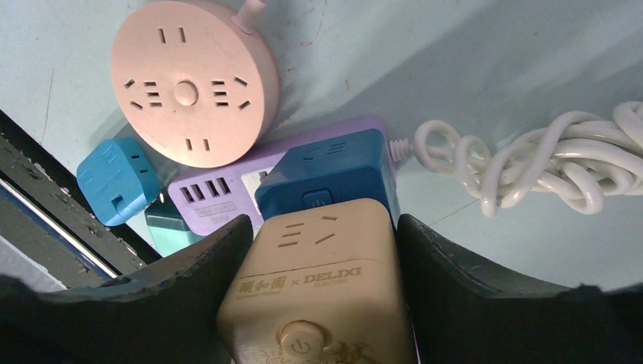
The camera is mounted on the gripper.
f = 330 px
If the robot picked up the purple strip seen at (220,189), it would carry it to the beige plug cube seen at (318,281) by moving it to the right in the frame.
depth from camera, the pink round socket seen at (194,83) vs the beige plug cube seen at (318,281): farther
to get centred horizontally in the frame, the pink round socket seen at (194,83) needs to go right.
The answer for where the pink round socket seen at (194,83) is vertically in the image relative to the beige plug cube seen at (318,281) is up.
If the robot picked up the dark blue cube seen at (326,171), it would carry it to the pink round socket seen at (194,83) by moving it to the left in the frame.
The pink round socket seen at (194,83) is the target; the vertical direction the dark blue cube seen at (326,171) needs to travel in the image is up.
Judged by distance to the camera, the dark blue cube seen at (326,171) versus the purple strip seen at (220,189) is closer.
